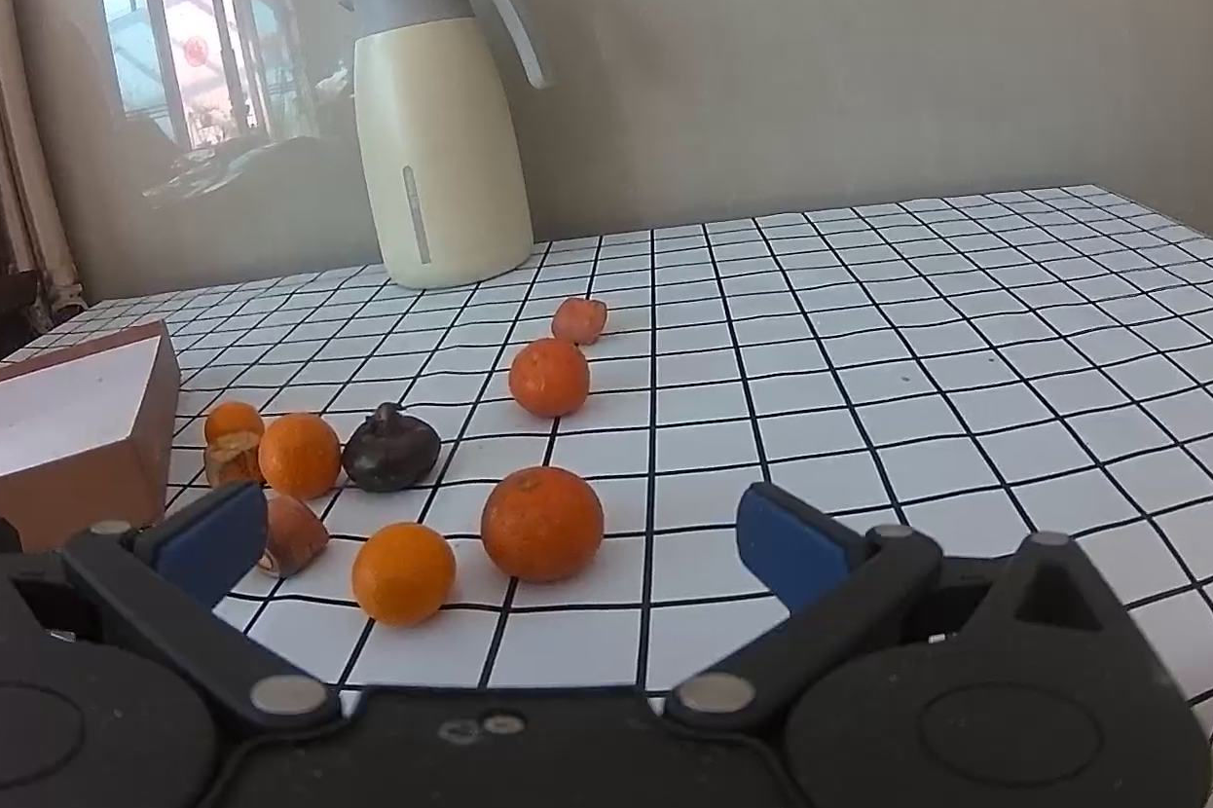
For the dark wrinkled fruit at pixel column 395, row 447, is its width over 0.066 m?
No
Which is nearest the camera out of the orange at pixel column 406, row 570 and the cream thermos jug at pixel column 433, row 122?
orange
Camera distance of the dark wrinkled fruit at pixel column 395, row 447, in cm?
31.1
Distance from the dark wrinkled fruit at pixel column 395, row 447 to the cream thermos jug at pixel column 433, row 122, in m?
0.316
